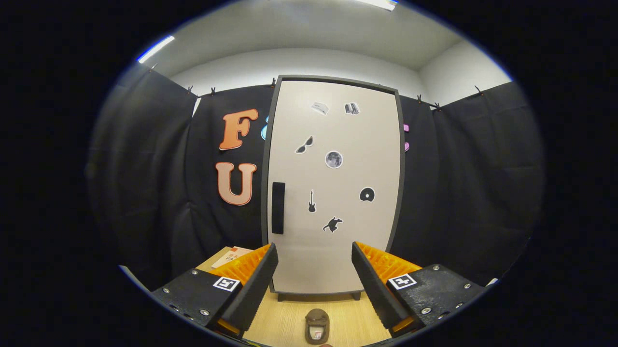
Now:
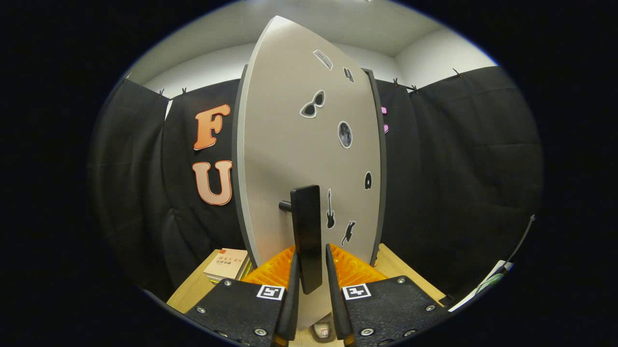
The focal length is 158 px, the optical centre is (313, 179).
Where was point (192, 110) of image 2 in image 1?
[220, 111]
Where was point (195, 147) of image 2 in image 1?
[220, 147]
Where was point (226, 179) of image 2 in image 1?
[248, 181]
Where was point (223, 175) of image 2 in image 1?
[245, 177]
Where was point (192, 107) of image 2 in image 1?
[221, 108]
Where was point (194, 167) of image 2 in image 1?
[218, 166]
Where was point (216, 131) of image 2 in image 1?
[243, 134]
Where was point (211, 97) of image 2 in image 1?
[240, 100]
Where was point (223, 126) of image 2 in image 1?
[250, 131]
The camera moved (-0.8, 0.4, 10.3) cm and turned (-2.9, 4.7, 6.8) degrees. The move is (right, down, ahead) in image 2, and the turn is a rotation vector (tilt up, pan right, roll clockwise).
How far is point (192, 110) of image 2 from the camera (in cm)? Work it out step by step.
Same point in image 1: (220, 111)
Lens distortion: too large to triangulate
Estimated depth ≈ 71.4 cm
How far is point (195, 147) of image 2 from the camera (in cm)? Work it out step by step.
Same point in image 1: (220, 147)
Lens distortion: too large to triangulate
Estimated depth ≈ 74.5 cm
